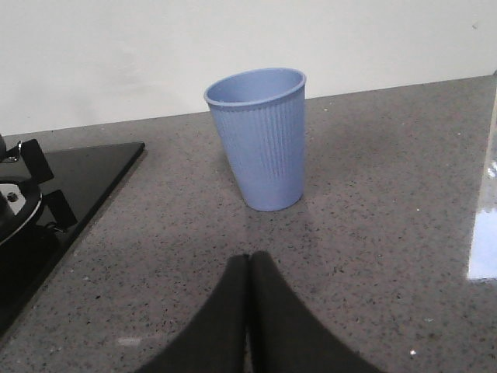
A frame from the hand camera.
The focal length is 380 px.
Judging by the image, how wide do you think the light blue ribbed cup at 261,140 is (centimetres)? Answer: 6.7
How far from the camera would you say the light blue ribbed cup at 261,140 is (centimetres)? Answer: 28.3
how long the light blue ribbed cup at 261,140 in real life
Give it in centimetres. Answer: 12.2
